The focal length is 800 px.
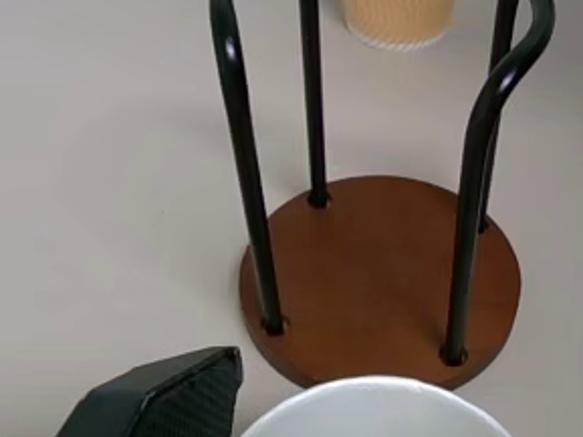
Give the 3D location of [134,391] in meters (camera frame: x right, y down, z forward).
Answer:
(-0.015, 0.017, 0.081)

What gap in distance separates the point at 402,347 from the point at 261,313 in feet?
0.172

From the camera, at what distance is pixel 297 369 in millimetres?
272

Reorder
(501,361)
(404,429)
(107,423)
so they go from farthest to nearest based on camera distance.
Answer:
(501,361) → (404,429) → (107,423)

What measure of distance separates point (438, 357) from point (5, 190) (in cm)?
19.3

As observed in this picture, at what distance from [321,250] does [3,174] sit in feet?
0.464

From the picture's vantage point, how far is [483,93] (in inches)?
7.59

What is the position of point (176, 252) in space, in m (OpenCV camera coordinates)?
(-0.044, 0.014, 0.320)

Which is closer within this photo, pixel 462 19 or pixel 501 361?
pixel 501 361

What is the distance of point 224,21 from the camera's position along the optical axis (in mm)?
206

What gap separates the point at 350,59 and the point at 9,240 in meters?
0.174

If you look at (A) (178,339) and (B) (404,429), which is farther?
(A) (178,339)

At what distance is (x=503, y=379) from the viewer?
0.270 m

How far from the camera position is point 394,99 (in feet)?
1.219

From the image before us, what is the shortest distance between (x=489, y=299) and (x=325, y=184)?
84mm

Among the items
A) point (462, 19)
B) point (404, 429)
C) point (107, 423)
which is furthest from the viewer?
point (462, 19)

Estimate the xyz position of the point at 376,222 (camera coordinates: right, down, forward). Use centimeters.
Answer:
(3.4, 0.2, 31.3)

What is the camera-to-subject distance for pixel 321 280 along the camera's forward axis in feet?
0.971

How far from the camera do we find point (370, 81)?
15.01 inches

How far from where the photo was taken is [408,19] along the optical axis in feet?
1.268

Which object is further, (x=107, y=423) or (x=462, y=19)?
(x=462, y=19)

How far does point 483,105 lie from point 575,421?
126 mm

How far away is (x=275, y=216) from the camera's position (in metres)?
0.320
